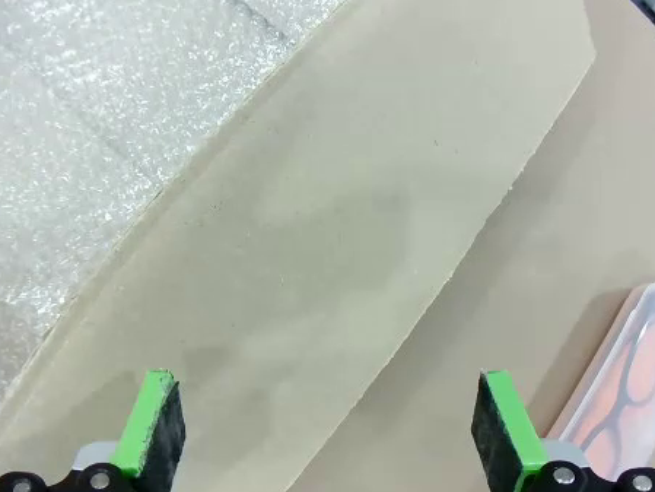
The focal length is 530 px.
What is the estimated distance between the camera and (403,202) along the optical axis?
0.20m

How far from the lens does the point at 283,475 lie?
0.21m

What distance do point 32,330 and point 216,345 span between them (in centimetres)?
10.0

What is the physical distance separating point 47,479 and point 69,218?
0.12m

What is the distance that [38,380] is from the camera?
0.13m

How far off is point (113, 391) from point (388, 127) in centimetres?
12.5

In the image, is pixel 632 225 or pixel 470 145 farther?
pixel 632 225

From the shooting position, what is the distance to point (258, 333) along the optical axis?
0.571ft

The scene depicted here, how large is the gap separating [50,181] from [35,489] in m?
0.17

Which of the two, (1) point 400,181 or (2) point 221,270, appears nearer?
(2) point 221,270

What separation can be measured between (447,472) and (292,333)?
0.408ft

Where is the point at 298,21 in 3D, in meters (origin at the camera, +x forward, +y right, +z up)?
(0.234, -0.015, 0.107)

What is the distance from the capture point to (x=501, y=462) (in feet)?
0.35

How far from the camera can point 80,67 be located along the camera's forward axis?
22.2 cm

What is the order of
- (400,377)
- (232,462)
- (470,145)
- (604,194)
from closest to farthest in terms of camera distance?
(232,462) → (470,145) → (400,377) → (604,194)

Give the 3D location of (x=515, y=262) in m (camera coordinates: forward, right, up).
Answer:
(0.260, 0.098, -0.009)

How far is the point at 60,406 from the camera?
0.13 meters

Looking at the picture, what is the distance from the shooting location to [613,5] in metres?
0.29

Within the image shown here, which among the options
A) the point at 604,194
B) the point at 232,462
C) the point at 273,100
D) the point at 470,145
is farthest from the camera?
the point at 604,194

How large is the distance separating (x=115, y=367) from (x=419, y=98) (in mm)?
136

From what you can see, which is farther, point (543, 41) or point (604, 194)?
point (604, 194)

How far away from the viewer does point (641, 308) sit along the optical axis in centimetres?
27.2

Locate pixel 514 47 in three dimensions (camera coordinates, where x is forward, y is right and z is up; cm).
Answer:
(21.0, 8.2, 8.8)
